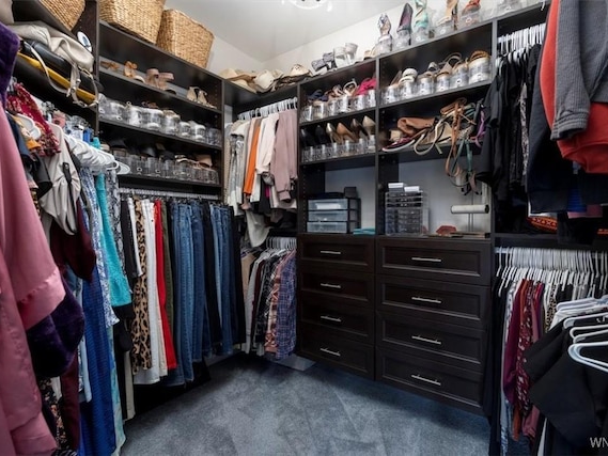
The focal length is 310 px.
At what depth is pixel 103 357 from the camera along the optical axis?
4.03ft

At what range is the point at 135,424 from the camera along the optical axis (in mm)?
1685

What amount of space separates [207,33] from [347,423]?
106 inches

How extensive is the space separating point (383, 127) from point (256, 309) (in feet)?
4.90

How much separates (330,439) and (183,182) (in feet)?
5.79

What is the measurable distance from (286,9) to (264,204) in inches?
54.4

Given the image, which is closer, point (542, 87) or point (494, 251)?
point (542, 87)

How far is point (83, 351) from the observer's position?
114cm

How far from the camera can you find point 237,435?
1.60 meters

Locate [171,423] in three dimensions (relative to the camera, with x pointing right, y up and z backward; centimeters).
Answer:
(-72, -107, -169)

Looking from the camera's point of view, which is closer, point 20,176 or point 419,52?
point 20,176

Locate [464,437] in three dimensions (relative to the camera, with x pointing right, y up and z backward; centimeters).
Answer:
(84, -110, -158)

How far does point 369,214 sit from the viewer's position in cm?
226

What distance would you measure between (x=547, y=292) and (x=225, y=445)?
5.47 feet

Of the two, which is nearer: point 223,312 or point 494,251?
point 494,251

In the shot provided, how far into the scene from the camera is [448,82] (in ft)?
5.32

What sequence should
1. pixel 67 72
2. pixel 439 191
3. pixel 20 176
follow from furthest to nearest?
pixel 439 191
pixel 67 72
pixel 20 176

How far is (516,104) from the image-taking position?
133cm

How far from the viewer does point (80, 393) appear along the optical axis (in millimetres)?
1138

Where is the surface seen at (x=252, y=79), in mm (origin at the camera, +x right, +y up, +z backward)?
(-398, 1164, -2404)

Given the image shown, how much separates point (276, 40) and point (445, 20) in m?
1.40

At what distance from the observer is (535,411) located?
1.20m

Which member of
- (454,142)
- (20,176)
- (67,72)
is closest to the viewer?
(20,176)
